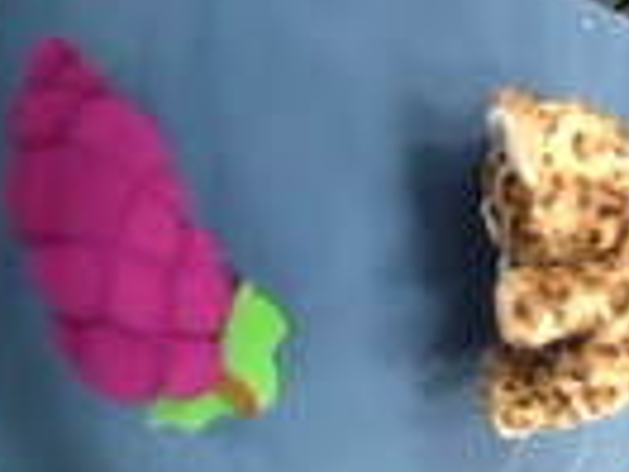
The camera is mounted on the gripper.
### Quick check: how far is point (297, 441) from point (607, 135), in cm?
~21.3 centimeters

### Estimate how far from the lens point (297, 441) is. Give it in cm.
~17.8 centimeters

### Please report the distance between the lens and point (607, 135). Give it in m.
~0.116 meters

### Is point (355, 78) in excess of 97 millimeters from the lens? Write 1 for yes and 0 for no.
1

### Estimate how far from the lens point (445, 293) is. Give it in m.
~0.179 meters

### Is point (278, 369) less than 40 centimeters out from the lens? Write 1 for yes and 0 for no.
1

